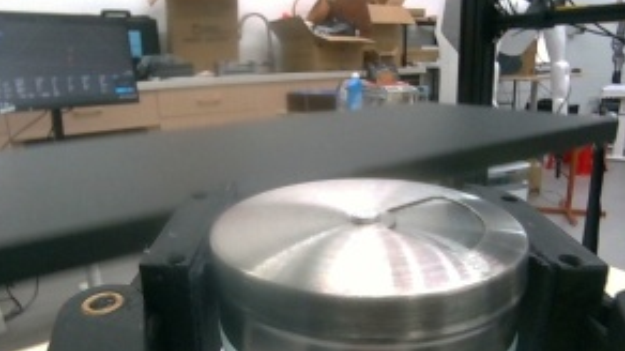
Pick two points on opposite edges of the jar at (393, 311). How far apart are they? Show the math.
Actual size ≈ 4.7 cm
Endpoints: (221, 311), (516, 311)
Size in the image = 516 - 221 = 295 px
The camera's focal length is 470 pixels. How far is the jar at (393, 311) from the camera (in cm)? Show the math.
Depth = focal length * actual size / size in the image = 470 * 4.7 / 295 = 7.5 cm
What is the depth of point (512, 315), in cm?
7.3
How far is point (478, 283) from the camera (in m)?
0.07
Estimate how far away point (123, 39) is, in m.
1.57
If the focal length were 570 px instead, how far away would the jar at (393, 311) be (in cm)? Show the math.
Depth = focal length * actual size / size in the image = 570 * 4.7 / 295 = 9.1 cm
